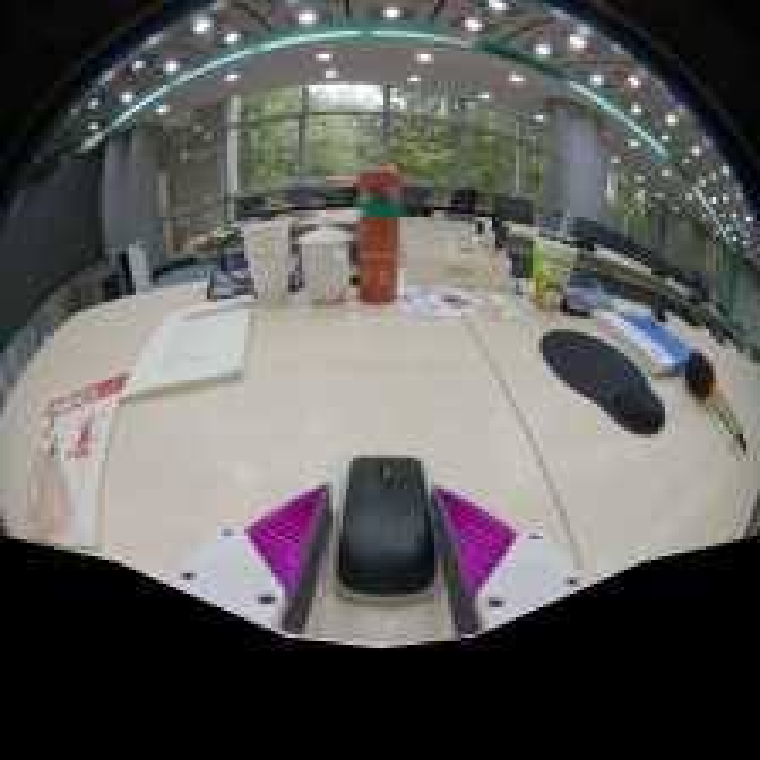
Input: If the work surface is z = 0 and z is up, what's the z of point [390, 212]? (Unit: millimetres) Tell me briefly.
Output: Its height is 150 mm.
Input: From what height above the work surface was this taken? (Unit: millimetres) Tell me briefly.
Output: It's 190 mm up.
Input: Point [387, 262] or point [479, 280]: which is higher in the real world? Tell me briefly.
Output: It's point [387, 262].
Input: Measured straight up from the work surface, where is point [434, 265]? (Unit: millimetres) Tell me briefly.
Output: It's 41 mm up.
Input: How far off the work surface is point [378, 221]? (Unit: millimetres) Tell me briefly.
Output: Its height is 136 mm.
